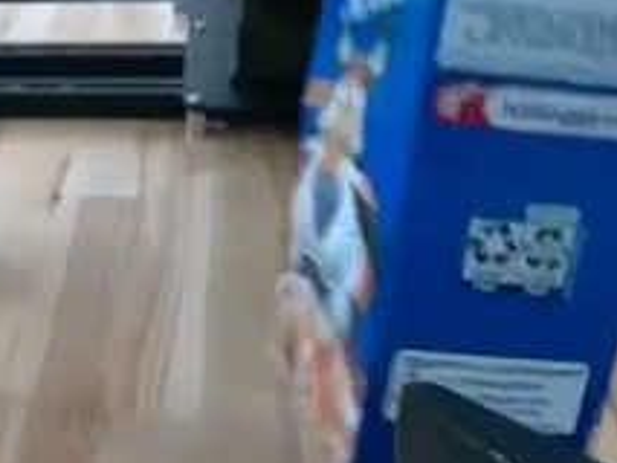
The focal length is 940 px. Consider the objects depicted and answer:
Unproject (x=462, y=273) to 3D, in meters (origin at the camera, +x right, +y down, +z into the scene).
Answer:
(0.023, 0.007, 0.156)

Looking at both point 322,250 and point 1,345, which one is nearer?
point 322,250

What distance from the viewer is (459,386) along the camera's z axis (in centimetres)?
16.1

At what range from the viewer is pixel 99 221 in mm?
527

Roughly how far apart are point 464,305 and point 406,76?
0.123ft

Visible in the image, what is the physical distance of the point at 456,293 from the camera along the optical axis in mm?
157

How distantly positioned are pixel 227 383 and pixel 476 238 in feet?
0.97

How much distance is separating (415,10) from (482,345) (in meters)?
0.05

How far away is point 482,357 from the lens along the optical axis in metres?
0.16

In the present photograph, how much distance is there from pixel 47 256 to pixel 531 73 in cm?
39.1

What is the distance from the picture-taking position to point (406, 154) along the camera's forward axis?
0.15 meters

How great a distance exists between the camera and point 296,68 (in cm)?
60.5

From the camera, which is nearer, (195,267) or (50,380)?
(50,380)

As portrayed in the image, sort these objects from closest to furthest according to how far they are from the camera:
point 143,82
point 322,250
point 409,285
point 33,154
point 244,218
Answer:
point 409,285 → point 322,250 → point 244,218 → point 33,154 → point 143,82

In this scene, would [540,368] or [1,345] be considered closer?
[540,368]

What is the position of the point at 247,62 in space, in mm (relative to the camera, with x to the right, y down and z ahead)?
(-41, -108, 610)

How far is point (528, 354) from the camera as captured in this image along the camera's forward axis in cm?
16.2

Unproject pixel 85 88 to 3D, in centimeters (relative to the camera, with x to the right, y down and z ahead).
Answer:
(-14.8, -9.5, 61.1)

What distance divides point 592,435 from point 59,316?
0.34 m

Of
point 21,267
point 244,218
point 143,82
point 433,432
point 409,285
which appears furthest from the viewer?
point 143,82

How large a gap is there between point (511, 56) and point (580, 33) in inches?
0.41

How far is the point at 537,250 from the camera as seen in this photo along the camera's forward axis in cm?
15.7

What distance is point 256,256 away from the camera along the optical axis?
51.1cm
